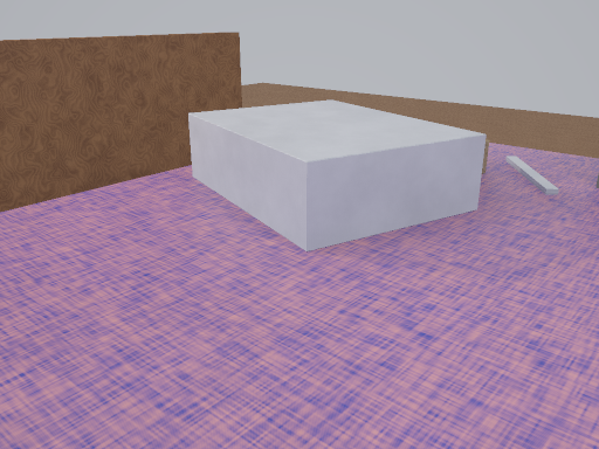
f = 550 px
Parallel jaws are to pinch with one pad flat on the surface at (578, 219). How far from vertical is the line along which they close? around 0°
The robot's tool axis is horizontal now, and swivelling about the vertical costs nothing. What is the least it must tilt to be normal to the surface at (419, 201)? around 0°
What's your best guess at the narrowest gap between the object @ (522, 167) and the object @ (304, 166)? around 10.2 cm
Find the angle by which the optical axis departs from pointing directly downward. around 69°
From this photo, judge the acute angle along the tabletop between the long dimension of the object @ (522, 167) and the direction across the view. around 87°
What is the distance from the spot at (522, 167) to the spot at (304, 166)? around 36.2 cm
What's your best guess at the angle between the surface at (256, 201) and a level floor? around 90°
